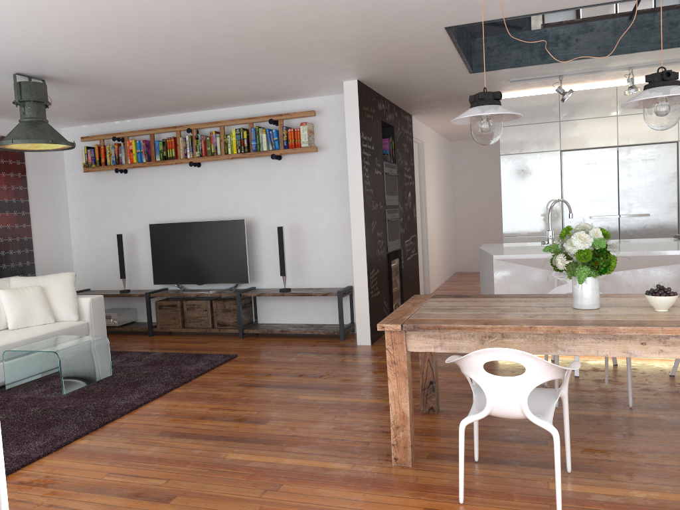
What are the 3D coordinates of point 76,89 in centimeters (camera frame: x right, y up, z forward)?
(-234, 147, 524)

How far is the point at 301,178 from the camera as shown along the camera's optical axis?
20.7ft

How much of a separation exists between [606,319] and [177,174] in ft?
17.3

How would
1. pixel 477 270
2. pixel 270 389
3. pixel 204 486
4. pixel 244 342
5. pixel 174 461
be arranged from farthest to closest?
1. pixel 477 270
2. pixel 244 342
3. pixel 270 389
4. pixel 174 461
5. pixel 204 486

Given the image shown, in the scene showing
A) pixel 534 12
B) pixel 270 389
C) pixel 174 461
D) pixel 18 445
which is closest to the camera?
pixel 174 461

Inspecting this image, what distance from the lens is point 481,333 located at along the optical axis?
280cm

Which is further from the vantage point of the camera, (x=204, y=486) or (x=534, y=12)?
(x=534, y=12)

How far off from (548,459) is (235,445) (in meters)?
1.69

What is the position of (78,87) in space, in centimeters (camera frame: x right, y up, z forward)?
(-230, 147, 516)

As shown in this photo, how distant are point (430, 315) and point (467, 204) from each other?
27.9 feet

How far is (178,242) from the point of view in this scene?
6650 mm

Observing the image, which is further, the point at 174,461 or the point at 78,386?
the point at 78,386

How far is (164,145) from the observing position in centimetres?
662

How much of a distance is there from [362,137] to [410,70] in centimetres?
75

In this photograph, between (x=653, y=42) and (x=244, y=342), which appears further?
(x=244, y=342)

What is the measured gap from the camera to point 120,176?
23.1 ft

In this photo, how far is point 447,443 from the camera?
3.22 m

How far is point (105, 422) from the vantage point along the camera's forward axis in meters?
3.82

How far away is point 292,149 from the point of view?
6.16 metres

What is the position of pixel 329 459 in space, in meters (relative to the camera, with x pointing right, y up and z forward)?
(-0.06, -1.08, 3.11)

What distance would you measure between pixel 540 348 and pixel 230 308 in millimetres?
4251

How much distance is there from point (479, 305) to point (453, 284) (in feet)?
21.2

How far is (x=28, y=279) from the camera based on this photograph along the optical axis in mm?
5658
